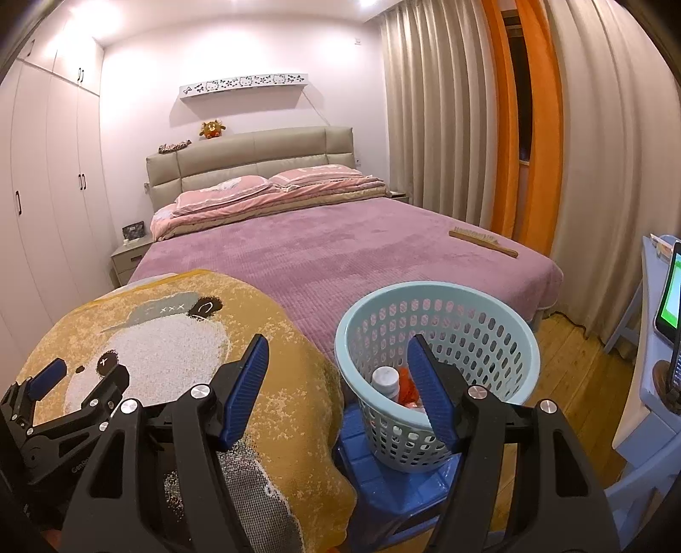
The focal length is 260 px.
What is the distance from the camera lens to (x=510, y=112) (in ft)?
3.908

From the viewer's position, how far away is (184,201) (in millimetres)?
1458

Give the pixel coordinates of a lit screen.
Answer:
(670, 297)

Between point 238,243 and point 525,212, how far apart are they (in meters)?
1.753

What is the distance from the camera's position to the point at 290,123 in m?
2.118

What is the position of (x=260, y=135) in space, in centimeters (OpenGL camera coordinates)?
(-67.2, 119.6, -192.7)

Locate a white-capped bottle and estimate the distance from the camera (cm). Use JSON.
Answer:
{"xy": [385, 378], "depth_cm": 34.7}

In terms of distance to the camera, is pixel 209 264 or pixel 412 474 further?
pixel 209 264

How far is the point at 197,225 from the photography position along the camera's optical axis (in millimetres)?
1409

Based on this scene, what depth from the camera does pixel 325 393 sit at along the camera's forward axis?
0.245 meters

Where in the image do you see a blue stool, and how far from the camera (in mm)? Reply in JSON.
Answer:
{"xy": [395, 480], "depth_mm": 337}

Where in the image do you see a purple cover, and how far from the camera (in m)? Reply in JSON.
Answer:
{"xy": [319, 250], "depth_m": 1.006}

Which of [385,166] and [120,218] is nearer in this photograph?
[120,218]

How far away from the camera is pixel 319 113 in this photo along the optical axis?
2182 mm

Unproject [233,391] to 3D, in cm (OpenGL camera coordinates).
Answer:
(-3.6, -3.9, -7.8)

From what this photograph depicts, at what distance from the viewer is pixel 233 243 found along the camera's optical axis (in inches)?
45.68

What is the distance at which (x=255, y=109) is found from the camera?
1916 millimetres

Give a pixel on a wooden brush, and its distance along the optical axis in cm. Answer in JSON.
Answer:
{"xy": [482, 240], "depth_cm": 100.7}

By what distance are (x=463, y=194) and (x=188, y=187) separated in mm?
2173

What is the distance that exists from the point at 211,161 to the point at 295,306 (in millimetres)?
1779

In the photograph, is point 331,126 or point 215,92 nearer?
point 215,92

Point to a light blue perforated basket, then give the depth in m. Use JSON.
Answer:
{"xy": [476, 297], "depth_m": 0.374}

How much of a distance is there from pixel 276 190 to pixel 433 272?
1.226 meters
